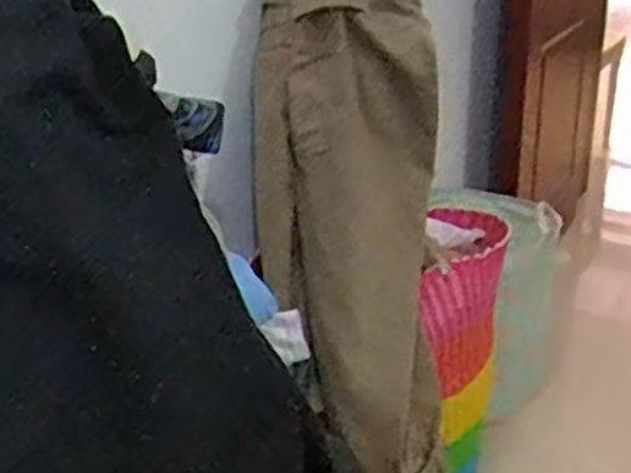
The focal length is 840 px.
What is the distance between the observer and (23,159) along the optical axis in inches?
23.77

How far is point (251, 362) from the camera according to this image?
0.67 meters

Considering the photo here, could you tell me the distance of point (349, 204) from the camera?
1.13 metres

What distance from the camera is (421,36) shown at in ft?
3.57

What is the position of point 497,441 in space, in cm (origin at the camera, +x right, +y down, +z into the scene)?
(39.1, 44.1, 179.9)

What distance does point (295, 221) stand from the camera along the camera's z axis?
112.6 cm

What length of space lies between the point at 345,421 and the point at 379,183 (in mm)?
324

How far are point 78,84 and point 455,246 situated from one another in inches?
40.80

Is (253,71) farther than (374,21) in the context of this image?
Yes

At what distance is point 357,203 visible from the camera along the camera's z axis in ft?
3.70

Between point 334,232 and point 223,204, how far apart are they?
0.24m

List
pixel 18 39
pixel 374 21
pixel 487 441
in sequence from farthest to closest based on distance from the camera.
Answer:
pixel 487 441, pixel 374 21, pixel 18 39

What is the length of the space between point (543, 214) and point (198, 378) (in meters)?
1.23

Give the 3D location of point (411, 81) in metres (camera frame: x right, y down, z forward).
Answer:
(0.130, -0.210, 1.118)

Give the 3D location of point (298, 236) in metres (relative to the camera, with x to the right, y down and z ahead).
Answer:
(-0.022, 0.000, 1.130)

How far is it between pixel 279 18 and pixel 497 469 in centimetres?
111.7

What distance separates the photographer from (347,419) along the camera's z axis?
113.3 centimetres

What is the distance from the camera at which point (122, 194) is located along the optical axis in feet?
2.01

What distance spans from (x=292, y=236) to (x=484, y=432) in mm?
868

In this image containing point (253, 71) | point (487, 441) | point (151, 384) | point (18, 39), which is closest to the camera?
point (18, 39)

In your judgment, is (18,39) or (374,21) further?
(374,21)

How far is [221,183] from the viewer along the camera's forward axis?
127.6 cm

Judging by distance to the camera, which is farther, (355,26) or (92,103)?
(355,26)
